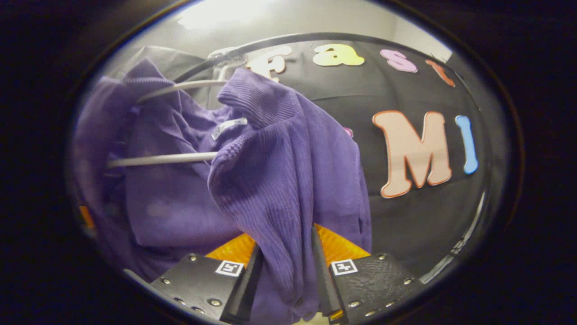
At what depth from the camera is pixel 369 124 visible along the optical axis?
38.5 cm

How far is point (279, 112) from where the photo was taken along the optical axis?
12.6 cm

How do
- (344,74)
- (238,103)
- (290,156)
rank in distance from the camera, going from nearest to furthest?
(238,103), (290,156), (344,74)

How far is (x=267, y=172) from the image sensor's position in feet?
0.37

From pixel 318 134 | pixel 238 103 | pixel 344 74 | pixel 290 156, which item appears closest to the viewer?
pixel 238 103

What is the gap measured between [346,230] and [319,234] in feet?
0.23

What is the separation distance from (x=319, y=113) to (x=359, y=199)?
0.14 meters

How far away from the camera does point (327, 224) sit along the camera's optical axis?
15.1cm

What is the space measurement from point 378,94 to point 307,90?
26.5 cm

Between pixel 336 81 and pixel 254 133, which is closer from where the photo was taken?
pixel 254 133

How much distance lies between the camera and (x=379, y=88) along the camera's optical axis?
0.38 m

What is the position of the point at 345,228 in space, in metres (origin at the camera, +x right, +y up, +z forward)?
(0.072, -0.089, 0.158)

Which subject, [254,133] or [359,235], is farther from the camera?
[359,235]

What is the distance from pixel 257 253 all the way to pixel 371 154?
0.42 meters

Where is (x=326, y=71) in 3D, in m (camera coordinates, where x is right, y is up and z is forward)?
(0.149, 0.439, 0.454)

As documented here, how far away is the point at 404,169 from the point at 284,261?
44.5cm

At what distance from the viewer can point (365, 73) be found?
40.2cm

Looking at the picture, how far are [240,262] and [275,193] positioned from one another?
6.4 cm

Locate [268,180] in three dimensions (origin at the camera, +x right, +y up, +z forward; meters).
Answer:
(-0.016, -0.013, 0.111)

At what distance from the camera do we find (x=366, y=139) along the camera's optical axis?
1.274 ft

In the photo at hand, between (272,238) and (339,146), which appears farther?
(339,146)

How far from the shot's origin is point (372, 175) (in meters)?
0.38

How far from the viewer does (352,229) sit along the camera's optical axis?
0.526 feet
